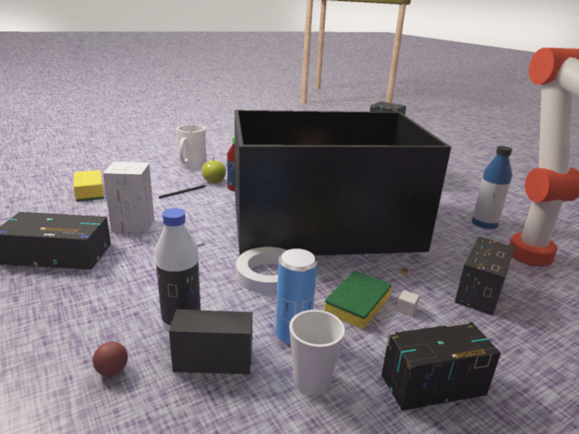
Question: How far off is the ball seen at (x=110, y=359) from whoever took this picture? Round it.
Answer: 22 in

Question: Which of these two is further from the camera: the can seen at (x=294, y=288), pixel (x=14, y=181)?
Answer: pixel (x=14, y=181)

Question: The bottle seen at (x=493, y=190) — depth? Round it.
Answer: 39 in

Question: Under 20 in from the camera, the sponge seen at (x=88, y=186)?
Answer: no

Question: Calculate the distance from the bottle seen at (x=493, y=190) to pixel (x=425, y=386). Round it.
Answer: 23 in

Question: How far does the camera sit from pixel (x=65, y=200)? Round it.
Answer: 41 in

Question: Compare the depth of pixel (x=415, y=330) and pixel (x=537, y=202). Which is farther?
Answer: pixel (x=537, y=202)

